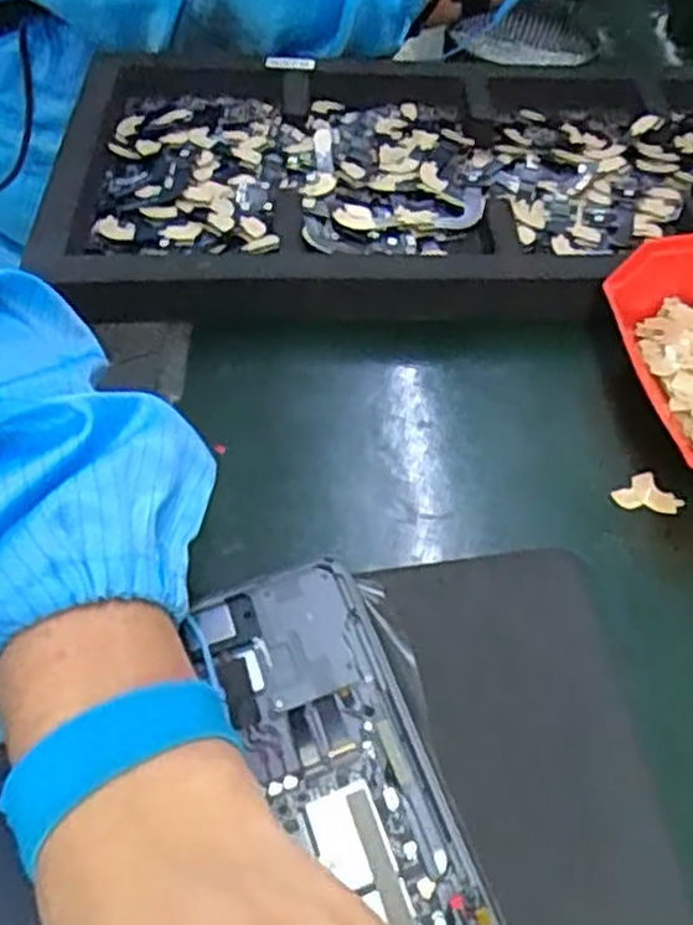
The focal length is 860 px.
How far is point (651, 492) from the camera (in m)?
0.391
